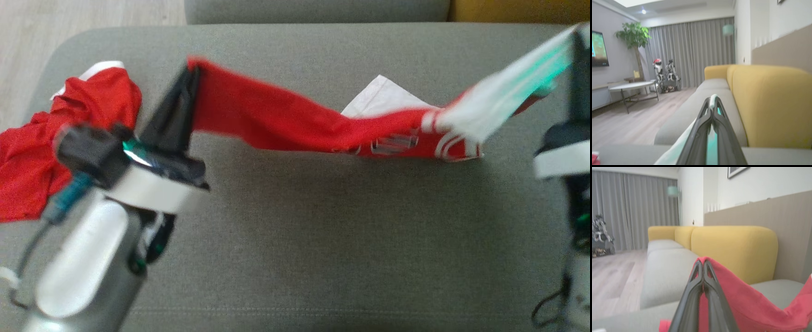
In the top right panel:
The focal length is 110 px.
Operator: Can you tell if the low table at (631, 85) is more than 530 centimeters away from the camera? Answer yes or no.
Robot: no
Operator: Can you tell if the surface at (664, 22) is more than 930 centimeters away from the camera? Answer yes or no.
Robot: no
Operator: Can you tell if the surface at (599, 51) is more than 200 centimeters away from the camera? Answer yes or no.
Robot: yes
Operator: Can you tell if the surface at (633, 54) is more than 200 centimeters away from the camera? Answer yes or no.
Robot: yes
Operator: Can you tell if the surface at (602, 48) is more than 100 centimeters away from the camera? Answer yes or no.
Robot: yes
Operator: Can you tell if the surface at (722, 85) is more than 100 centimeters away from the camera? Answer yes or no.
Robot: yes
